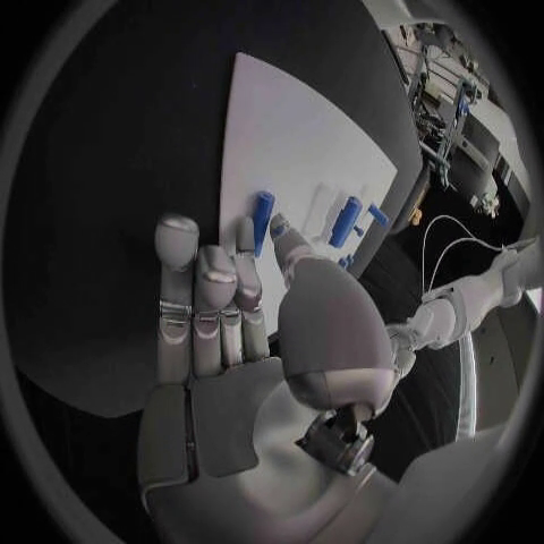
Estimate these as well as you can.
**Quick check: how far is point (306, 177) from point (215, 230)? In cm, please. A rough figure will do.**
9 centimeters

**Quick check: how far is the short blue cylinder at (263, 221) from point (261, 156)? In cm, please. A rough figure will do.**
4 centimeters

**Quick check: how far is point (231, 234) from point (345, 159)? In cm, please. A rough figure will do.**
14 centimeters

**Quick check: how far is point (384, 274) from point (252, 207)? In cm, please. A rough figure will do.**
205 centimeters

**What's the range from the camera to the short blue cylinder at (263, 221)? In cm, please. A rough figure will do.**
12 centimeters

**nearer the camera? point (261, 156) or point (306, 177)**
point (261, 156)

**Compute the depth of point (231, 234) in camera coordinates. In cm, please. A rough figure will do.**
13 centimeters

